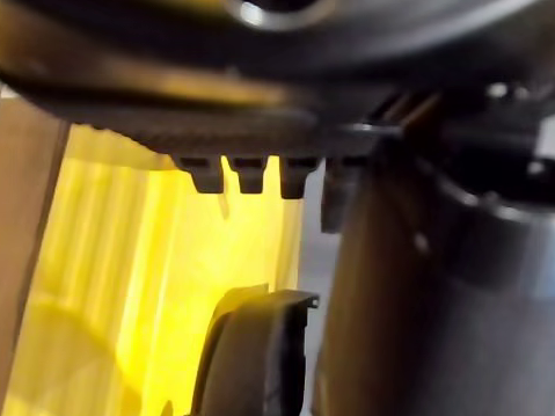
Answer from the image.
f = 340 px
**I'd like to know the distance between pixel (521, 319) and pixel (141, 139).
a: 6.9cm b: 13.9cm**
a: 6.9cm

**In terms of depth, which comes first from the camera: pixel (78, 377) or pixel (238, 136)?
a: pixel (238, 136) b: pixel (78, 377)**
a: pixel (238, 136)

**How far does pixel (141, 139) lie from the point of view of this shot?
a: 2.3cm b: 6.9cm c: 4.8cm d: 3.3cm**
b: 6.9cm

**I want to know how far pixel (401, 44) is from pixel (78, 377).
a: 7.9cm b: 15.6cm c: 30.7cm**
b: 15.6cm

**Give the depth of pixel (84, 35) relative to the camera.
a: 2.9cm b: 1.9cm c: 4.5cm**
c: 4.5cm

